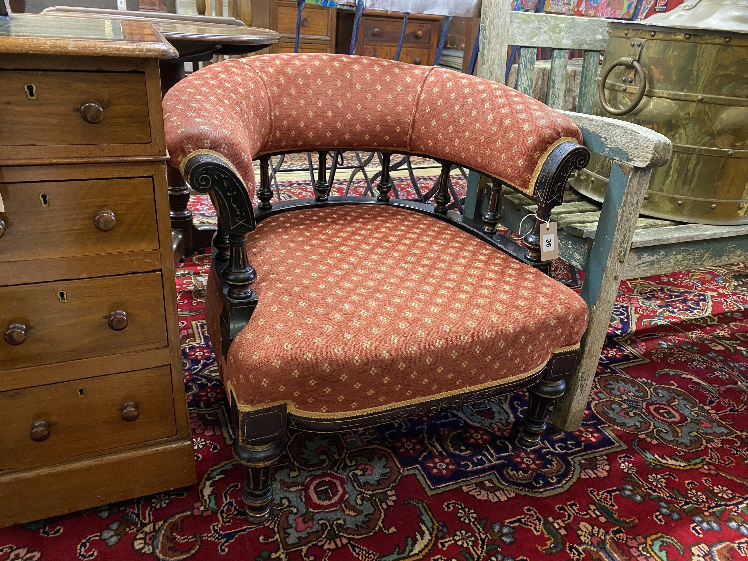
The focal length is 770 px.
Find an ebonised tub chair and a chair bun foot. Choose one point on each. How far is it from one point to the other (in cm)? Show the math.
Ebonised tub chair: pixel (373, 256), depth ≈ 126.7 cm
Chair bun foot: pixel (538, 410), depth ≈ 135.0 cm
Gap across the image ≈ 39.7 cm
Depth gap = 135.0 - 126.7 = 8.3 cm
Distance = sqrt(gap across the image^2 + depth gap^2) = sqrt(39.7^2 + 8.3^2) = 40.6 cm
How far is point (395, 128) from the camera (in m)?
1.41
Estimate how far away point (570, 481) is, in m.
1.33
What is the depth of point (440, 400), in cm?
116.6
